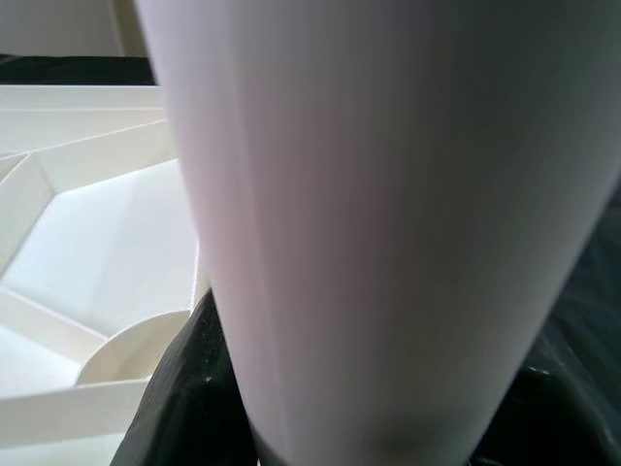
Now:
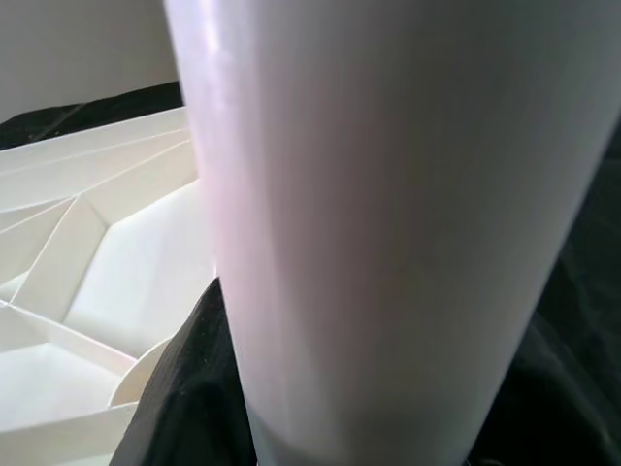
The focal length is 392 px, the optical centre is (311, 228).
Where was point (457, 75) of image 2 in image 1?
out of view
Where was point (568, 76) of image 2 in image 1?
out of view
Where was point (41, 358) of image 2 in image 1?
out of view
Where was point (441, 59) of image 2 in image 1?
out of view
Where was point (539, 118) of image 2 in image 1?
out of view
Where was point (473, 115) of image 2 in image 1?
out of view
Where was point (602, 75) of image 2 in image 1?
out of view
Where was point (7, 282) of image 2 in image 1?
out of view
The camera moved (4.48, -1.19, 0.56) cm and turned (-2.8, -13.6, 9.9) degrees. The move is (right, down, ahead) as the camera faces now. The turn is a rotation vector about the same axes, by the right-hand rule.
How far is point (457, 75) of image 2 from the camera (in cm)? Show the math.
Same point in image 1: out of view, so can't triangulate
Estimated depth ≈ 4.1 cm
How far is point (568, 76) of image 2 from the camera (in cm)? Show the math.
Same point in image 1: out of view, so can't triangulate
Estimated depth ≈ 4.2 cm
